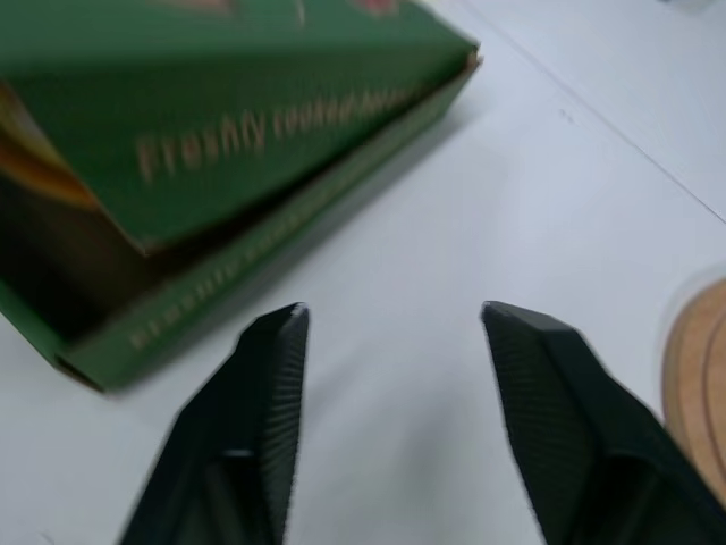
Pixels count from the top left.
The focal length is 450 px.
farther from camera: point (405, 225) or point (201, 391)? Reply in plain English. Answer: When point (405, 225) and point (201, 391) are compared by camera distance, the farther is point (405, 225).
what depth is point (633, 369) at
Round it. Reply in plain English. Answer: The range from the camera to point (633, 369) is 20 cm.
Which has the larger distance to the camera, point (545, 69) or point (212, 265)? Reply in plain English. Answer: Between point (545, 69) and point (212, 265), the more distant from the lens is point (545, 69).
In three-dimensional space, how far apart are point (633, 369) and point (405, 225)? Round it. Reply in plain English. Answer: The distance separating point (633, 369) and point (405, 225) is roughly 12 cm.
